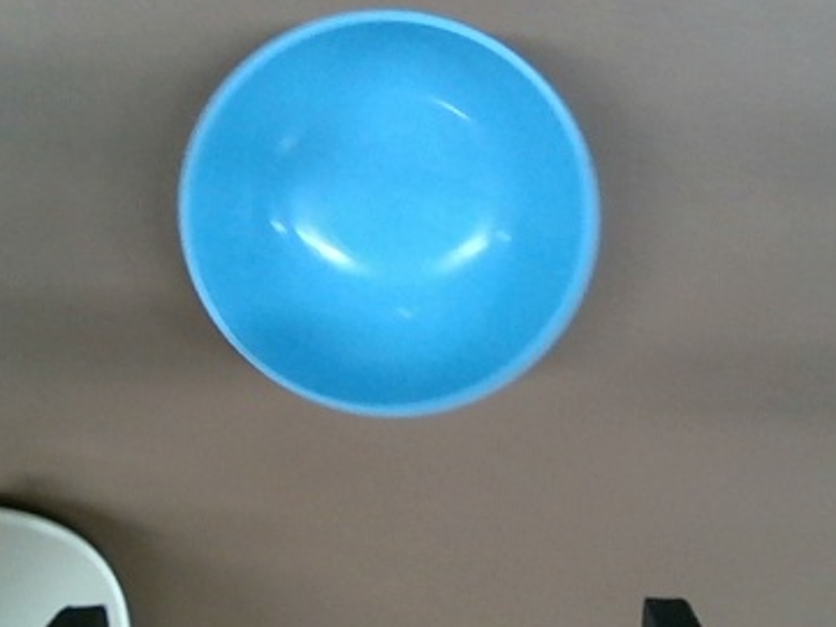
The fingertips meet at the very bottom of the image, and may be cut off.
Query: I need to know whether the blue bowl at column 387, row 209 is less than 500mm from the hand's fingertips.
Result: Yes.
